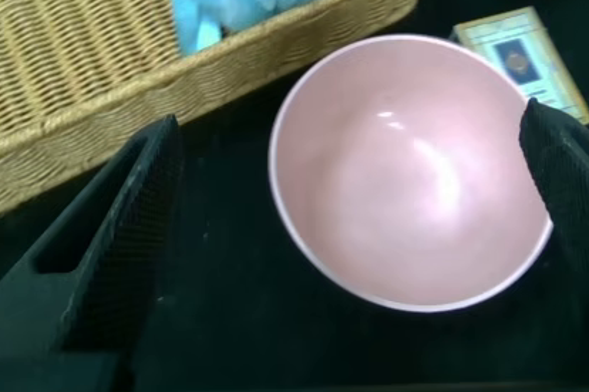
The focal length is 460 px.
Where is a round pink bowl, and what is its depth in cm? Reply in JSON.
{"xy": [416, 175], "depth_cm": 29.6}
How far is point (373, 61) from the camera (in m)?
0.268
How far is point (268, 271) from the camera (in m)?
0.282
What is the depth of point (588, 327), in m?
0.276
